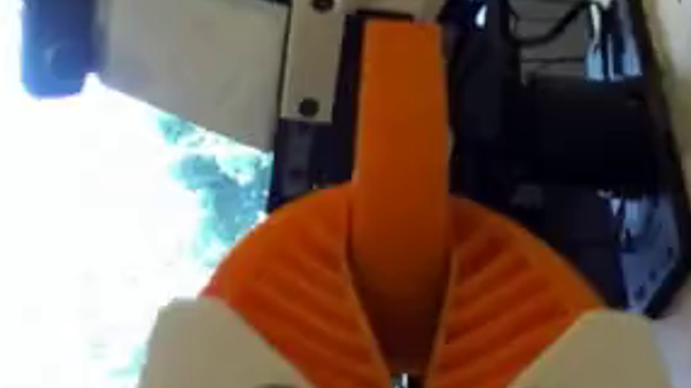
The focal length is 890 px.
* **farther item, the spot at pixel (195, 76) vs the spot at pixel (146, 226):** spot at pixel (146, 226)
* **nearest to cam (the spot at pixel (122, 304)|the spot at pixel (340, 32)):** spot at pixel (340, 32)
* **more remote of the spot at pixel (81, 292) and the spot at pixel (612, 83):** spot at pixel (81, 292)
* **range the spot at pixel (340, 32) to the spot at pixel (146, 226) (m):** 2.37
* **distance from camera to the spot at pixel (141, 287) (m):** 2.52
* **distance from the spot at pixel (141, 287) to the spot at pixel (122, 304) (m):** 0.07
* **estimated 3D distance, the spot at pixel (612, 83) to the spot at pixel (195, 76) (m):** 0.23
